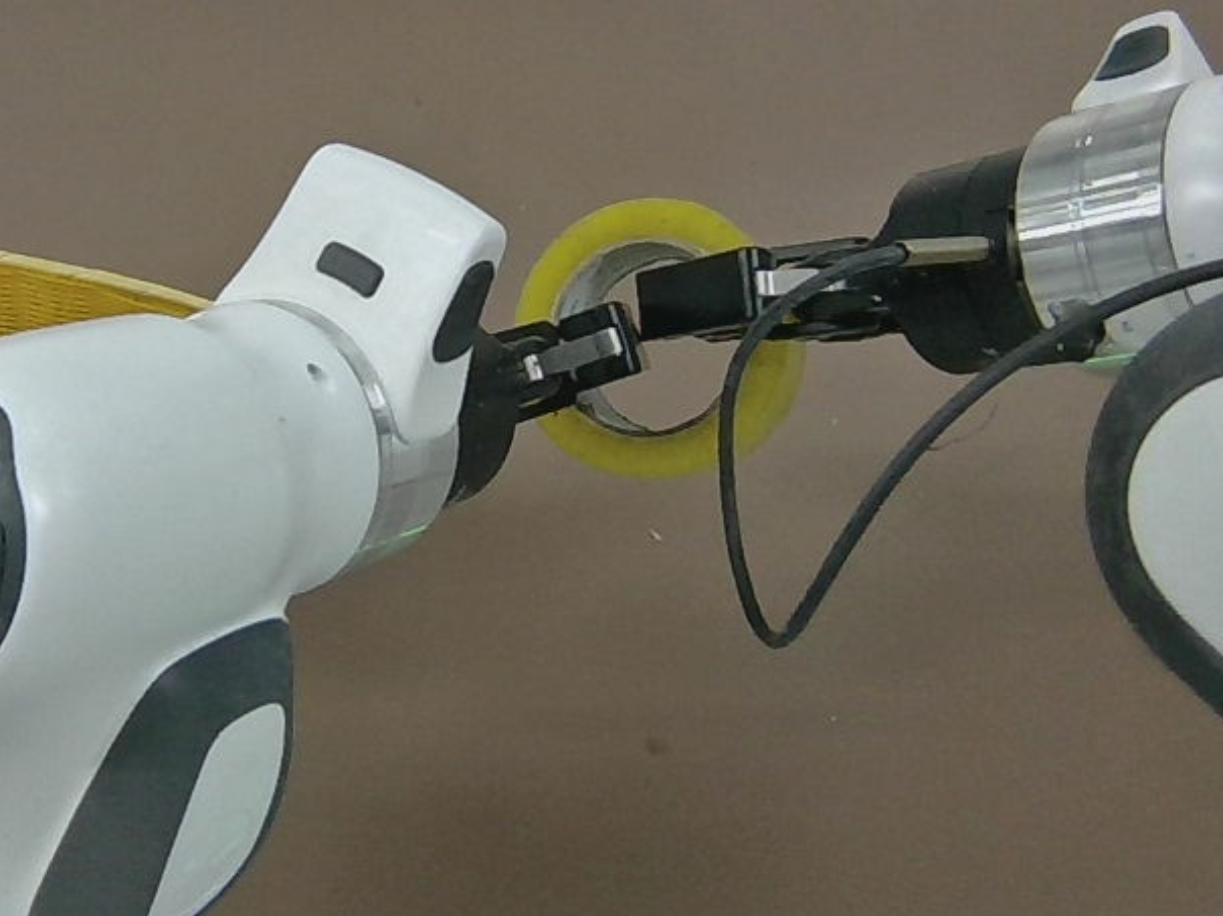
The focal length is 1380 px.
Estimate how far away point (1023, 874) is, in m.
0.844
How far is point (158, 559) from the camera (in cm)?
31.8
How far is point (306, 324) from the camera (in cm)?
39.9
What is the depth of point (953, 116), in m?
0.903
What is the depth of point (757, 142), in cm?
89.8
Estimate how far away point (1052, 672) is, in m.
0.858
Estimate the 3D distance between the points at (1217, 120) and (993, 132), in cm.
52.3
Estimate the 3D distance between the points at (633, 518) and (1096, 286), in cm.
46.6
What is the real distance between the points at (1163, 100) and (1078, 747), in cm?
56.4
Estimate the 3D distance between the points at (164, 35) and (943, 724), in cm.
66.0
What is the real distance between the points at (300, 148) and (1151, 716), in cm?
63.9
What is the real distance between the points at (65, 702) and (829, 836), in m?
0.659
